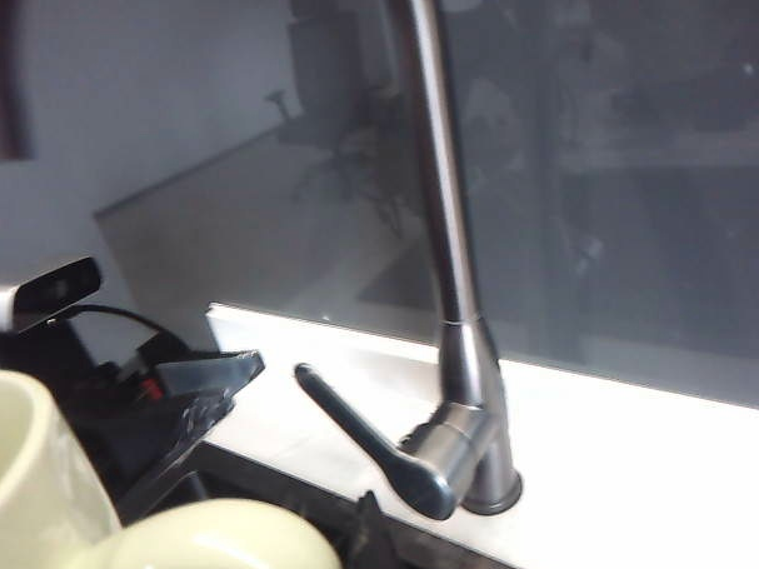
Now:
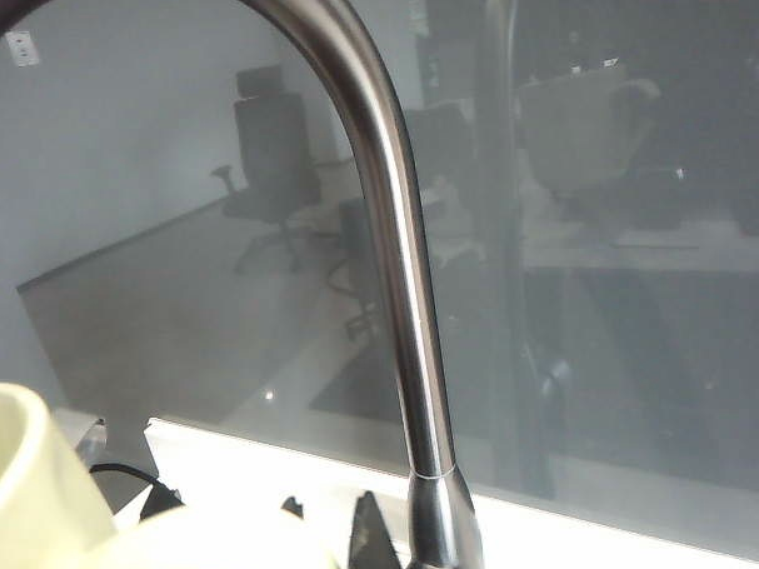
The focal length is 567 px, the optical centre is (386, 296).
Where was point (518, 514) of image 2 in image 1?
[545, 375]
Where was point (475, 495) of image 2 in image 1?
[506, 360]
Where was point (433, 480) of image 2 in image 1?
[458, 326]
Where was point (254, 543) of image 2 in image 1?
on the gripper
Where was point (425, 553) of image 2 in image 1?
[451, 392]
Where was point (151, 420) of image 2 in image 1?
[212, 305]
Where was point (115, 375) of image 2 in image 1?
[180, 263]
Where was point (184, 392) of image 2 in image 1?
[241, 275]
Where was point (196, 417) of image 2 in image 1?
[253, 299]
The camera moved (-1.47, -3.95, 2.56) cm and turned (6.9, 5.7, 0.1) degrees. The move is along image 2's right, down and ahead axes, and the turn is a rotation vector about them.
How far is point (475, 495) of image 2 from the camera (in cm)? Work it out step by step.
Same point in image 1: (506, 360)
Lens distortion: small
Without the rotation = (506, 360) rotated by (-6.9, -5.7, -0.1) degrees = (450, 429)
Disparity in y = 429 - 495 = -66 px
Pixels from centre = 429 - 296 = 133 px
Depth = (focal length · move down - pixels from centre · move ahead) / disparity = (567 · (-3.95) - 133 · 2.56) / (-66) = (-2239.65 - 340.48) / (-66) = -2580.13 / (-66) = 39.1 cm
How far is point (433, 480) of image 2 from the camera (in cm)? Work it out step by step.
Same point in image 1: (458, 326)
Lens distortion: small
Without the rotation = (458, 326) rotated by (-6.9, -5.7, -0.1) degrees = (402, 395)
Disparity in y = 395 - 480 = -85 px
Pixels from centre = 395 - 296 = 99 px
Depth = (focal length · move down - pixels from centre · move ahead) / disparity = (567 · (-3.95) - 99 · 2.56) / (-85) = (-2239.65 - 253.44) / (-85) = -2493.09 / (-85) = 29.3 cm
